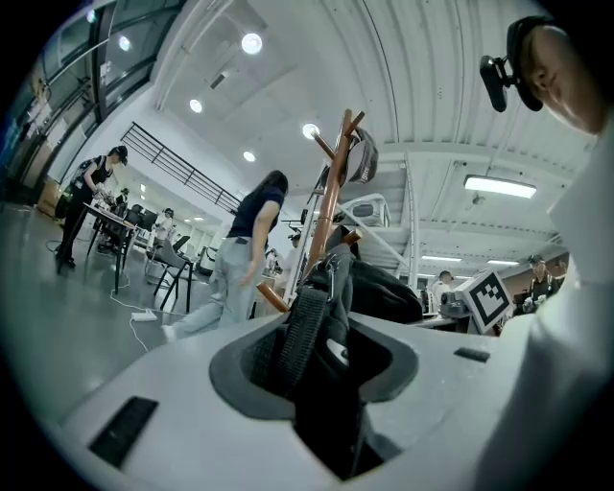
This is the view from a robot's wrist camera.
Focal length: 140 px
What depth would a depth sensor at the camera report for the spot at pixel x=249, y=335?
6.9 cm.
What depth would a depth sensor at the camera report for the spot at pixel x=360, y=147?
31.2 cm.
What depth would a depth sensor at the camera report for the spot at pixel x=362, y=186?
99.8 cm.
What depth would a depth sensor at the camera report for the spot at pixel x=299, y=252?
80.2 cm.
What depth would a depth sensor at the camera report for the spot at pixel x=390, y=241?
76.2 cm.
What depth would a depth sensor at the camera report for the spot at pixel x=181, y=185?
382.0 cm.
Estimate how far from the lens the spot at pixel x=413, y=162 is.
157.4 cm from the camera.
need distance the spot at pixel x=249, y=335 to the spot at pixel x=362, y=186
I get 112.6 cm.
